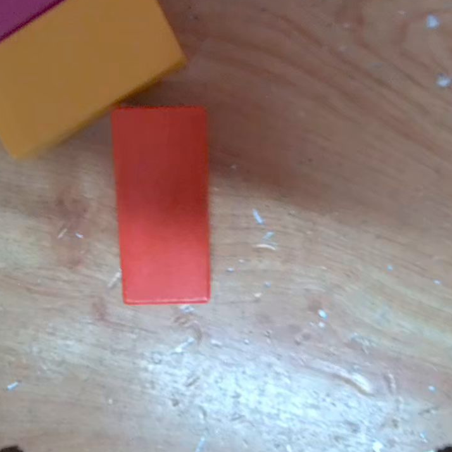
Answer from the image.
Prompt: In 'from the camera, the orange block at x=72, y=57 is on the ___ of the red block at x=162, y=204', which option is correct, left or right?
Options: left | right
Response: left

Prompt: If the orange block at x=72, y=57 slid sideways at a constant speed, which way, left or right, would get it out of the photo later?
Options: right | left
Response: right

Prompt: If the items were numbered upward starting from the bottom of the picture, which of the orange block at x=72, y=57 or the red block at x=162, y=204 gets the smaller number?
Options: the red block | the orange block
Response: the red block

